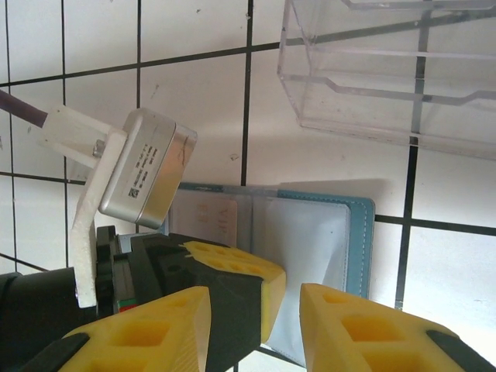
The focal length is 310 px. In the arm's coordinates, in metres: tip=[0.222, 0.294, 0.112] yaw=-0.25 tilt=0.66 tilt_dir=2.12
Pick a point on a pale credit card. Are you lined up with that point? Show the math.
Pale credit card: at (209, 218)
Going straight down, the gripper lands at: (329, 247)
Offset right in the picture ≈ -0.089 m
Offset up in the picture ≈ 0.011 m
Picture right, in the arm's axes = (cos(yaw), sin(yaw)) = (cos(-0.25), sin(-0.25)) = (0.969, -0.247)
Picture up, in the arm's axes = (-sin(yaw), cos(yaw)) = (0.247, 0.969)
Move = offset right * picture right + offset up * picture up = -0.089 * (0.969, -0.247) + 0.011 * (0.247, 0.969) = (-0.084, 0.033) m
Goal = tip + move = (0.222, 0.294) + (-0.084, 0.033) = (0.138, 0.327) m
Length of the move = sqrt((-0.084)^2 + 0.033^2) = 0.090 m
Lined up (within 0.02 m)? 0.090 >= 0.02, so no
